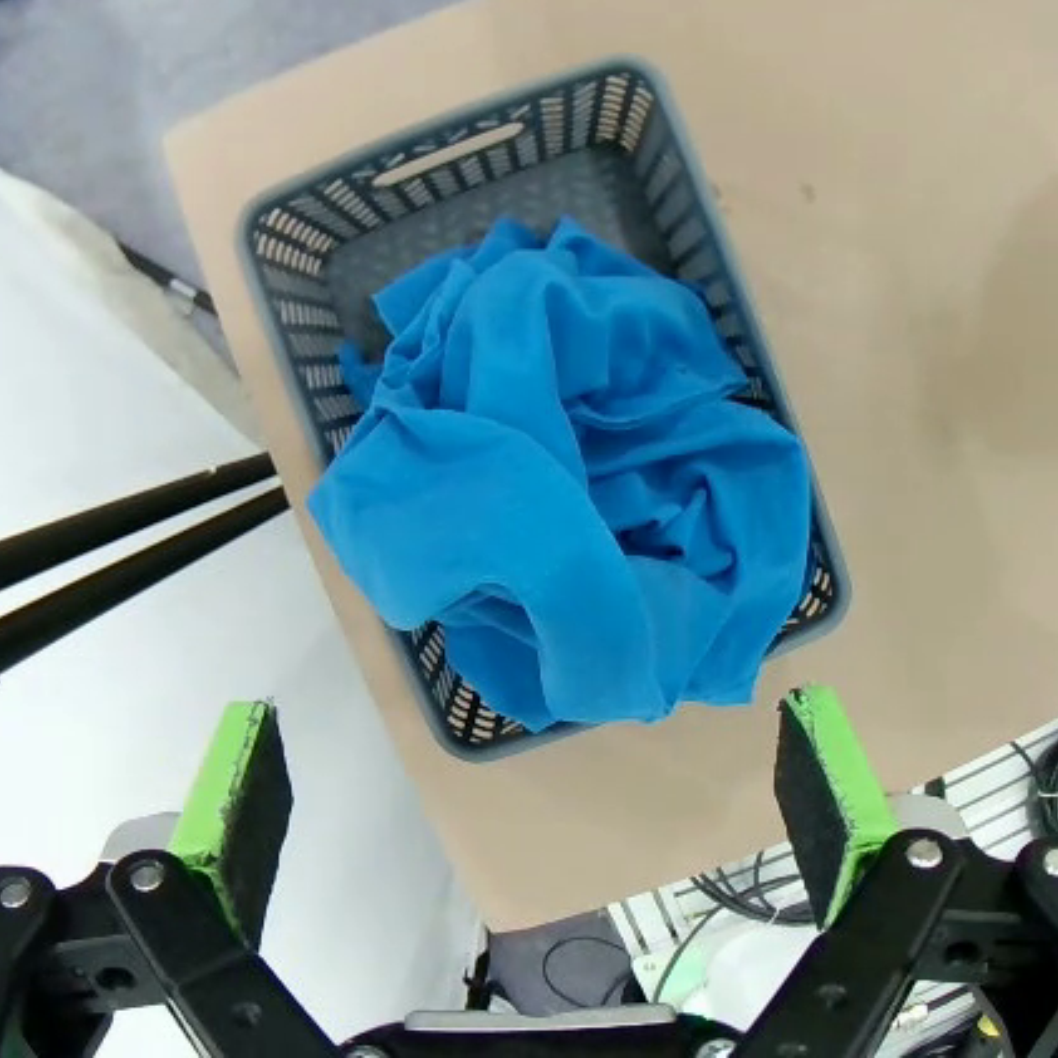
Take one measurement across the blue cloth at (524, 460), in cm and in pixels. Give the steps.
Actual size ≈ 22.3 cm
Opposite edges: (377, 377), (790, 610)
Size in the image = √((790 - 377)² + (610 - 377)²) = 474 px
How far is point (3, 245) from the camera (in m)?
1.176
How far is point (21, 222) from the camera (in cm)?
128.5
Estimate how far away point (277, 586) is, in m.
1.069
